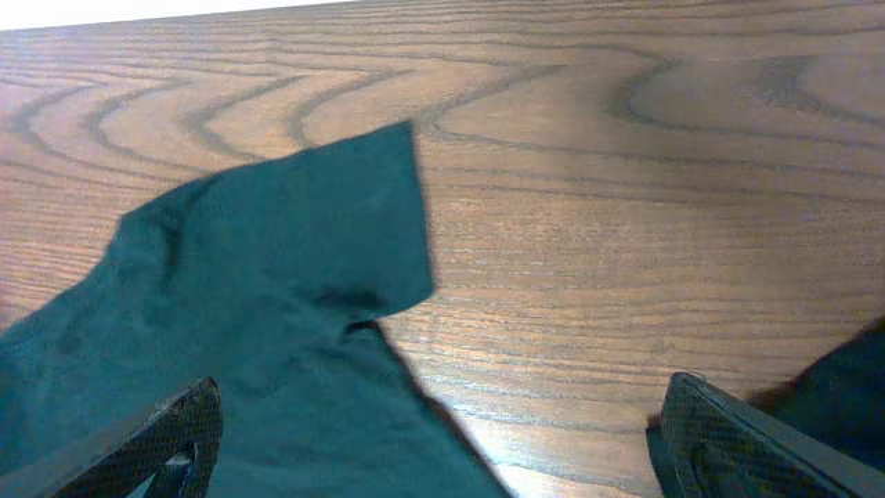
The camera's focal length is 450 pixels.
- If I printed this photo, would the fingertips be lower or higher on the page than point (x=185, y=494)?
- Higher
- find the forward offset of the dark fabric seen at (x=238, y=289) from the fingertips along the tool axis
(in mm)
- 225 mm
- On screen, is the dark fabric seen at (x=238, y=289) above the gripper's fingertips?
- Yes
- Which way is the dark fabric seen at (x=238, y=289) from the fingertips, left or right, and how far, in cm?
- Left: 15.4 cm
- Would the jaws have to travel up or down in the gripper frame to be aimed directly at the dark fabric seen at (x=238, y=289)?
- Down
